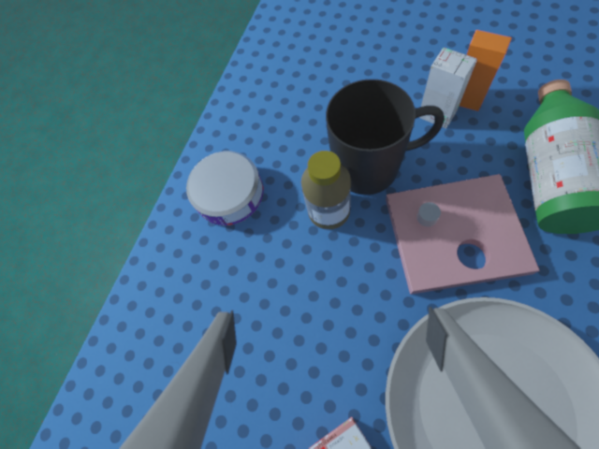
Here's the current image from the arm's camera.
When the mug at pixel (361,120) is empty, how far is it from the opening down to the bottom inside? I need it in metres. 0.09
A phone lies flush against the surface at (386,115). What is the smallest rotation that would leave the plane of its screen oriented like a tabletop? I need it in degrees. 87
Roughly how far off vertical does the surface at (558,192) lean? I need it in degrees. 39
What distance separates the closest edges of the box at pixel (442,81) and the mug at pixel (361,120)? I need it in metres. 0.03
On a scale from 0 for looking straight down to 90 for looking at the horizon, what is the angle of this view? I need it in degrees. 24
